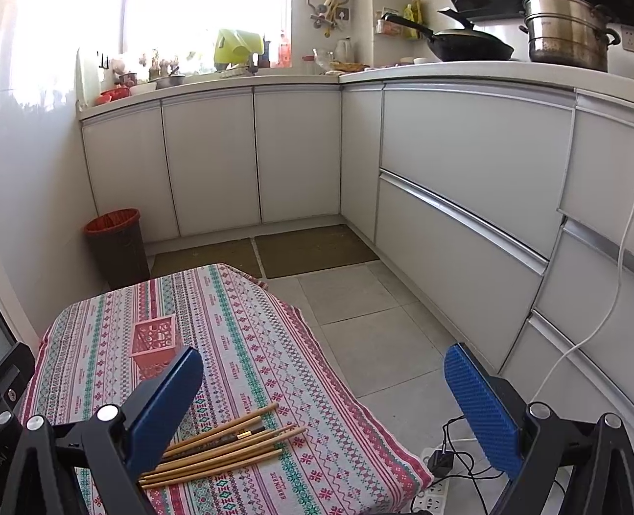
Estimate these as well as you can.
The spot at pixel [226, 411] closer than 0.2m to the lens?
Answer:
No.
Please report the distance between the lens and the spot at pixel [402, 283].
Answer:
About 1.142m.
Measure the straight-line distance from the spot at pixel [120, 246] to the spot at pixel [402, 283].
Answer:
About 1.125m.
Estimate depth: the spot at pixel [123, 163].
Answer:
About 1.092m.
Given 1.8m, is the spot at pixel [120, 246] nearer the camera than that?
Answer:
Yes.
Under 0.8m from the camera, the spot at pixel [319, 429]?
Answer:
Yes.
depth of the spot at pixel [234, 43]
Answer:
About 1.202m.
